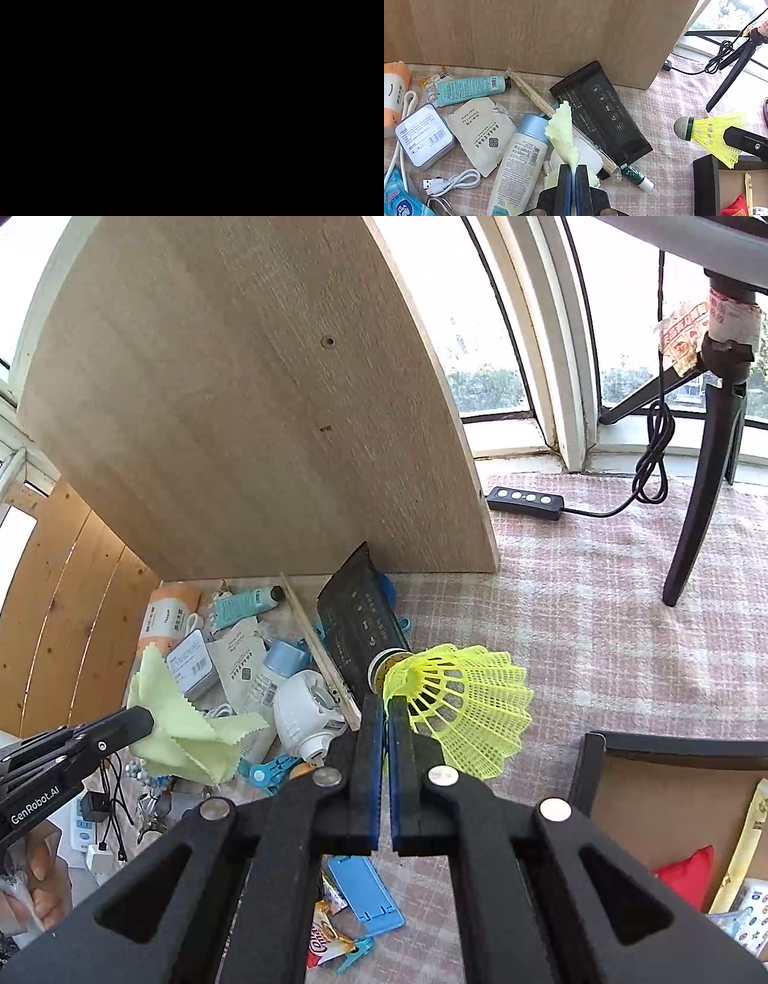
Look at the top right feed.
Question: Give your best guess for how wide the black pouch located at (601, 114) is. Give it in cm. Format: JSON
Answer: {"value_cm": 6.4}

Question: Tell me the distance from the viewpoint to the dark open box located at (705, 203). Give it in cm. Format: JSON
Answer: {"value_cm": 26.0}

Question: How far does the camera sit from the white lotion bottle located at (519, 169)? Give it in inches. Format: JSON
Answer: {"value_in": 9.2}

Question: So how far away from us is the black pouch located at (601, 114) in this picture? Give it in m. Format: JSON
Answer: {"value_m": 0.278}

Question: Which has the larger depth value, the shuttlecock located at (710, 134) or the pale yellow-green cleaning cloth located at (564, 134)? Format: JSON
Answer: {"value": "shuttlecock"}

